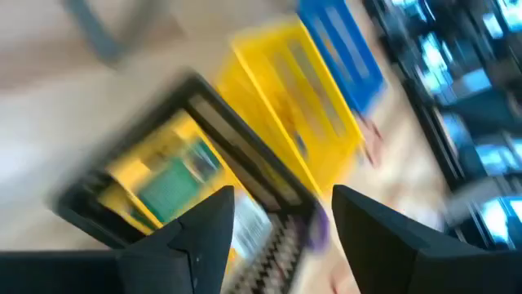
To be in line with the blue basket at column 325, row 15, the fingertips should slide 7.7cm to the right.
As shown by the wrist cam, the gripper reaches the yellow basket at column 276, row 86 in aim by moving up.
The up/down offset of the blue basket at column 325, row 15 from the tool axis, in the gripper frame, is 10.6cm up.
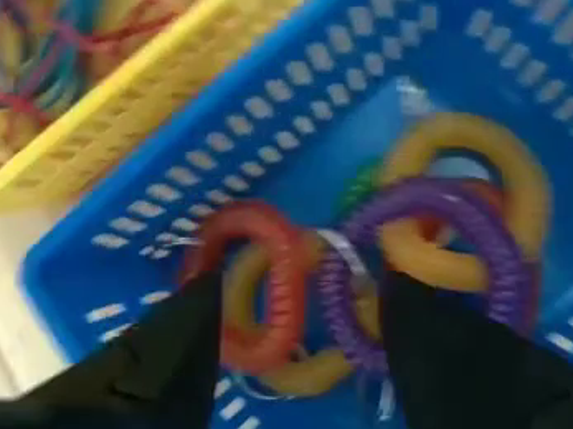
To be in line with the blue basket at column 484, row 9, the fingertips should slide 5.3cm to the right.
As shown by the wrist cam, the gripper reaches the blue basket in aim by moving up.
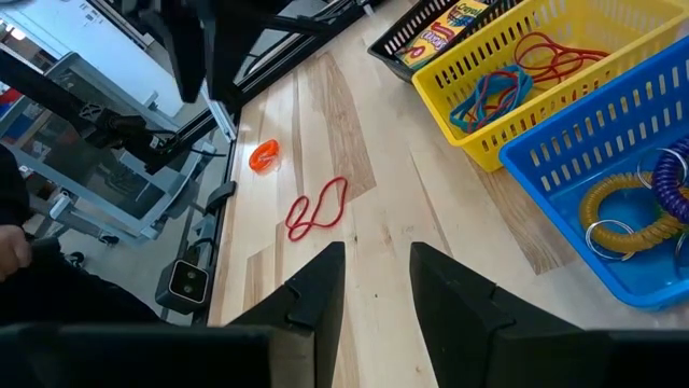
To be in line with the black basket at column 407, row 33, the fingertips should slide 6.0cm to the right.
As shown by the wrist cam, the gripper reaches the black basket at column 407, row 33 in aim by moving up.
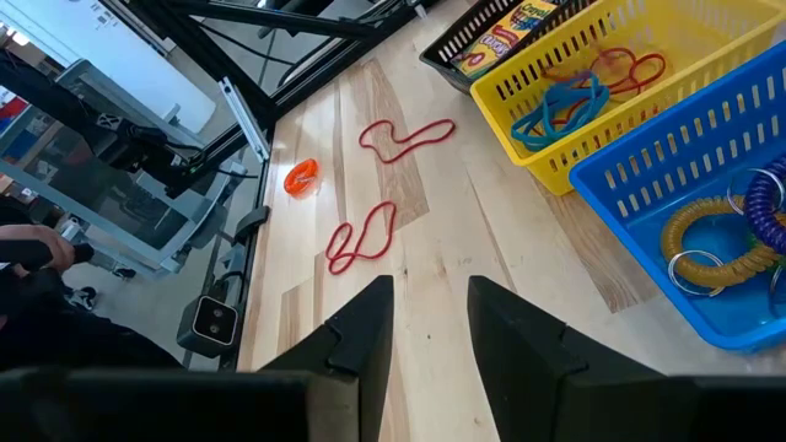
To be in line with the yellow basket at column 708, row 34, the fingertips should slide 19.1cm to the right.
As shown by the wrist cam, the gripper reaches the yellow basket at column 708, row 34 in aim by moving up.
